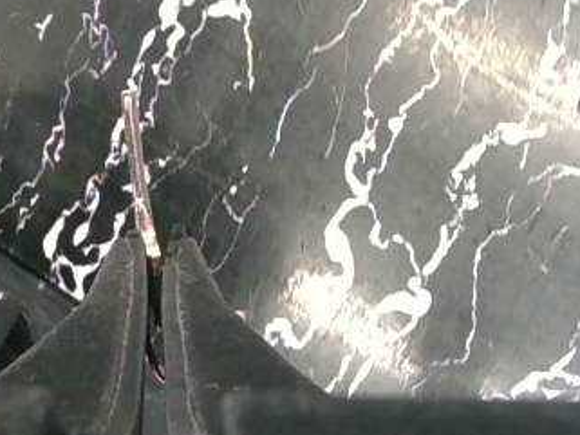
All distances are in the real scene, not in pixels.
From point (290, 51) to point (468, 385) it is 19.4 centimeters.
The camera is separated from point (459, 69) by 40.9 centimeters.
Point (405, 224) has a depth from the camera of 41.9 centimeters.
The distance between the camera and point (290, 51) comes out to 42.4 centimeters.
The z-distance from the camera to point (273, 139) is 42.9 centimeters.
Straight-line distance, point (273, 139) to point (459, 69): 10.2 centimeters.
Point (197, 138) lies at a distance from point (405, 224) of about 12.1 centimeters.
